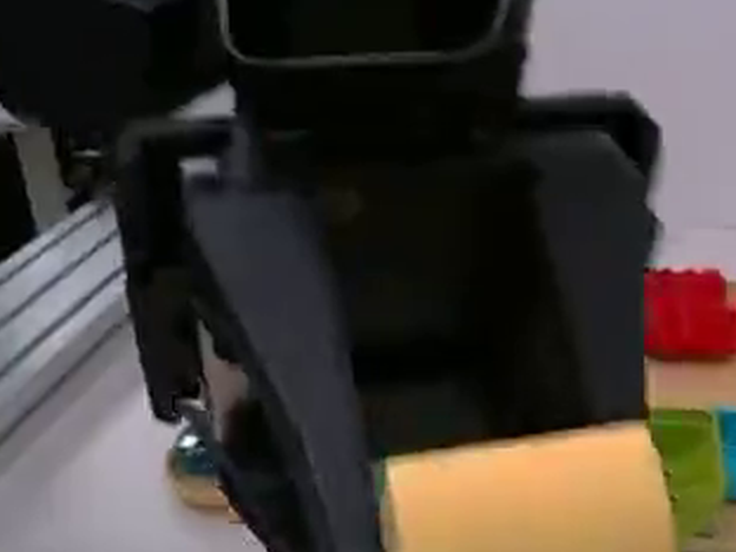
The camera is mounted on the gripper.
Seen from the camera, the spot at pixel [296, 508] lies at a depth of 15.4 centimeters.
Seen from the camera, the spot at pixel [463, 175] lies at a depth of 15.7 centimeters.
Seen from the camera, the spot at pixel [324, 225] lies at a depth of 15.8 centimeters.
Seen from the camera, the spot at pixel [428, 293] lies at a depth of 17.3 centimeters.
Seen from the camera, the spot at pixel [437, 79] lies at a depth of 16.6 centimeters.
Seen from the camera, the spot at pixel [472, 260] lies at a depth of 17.0 centimeters.
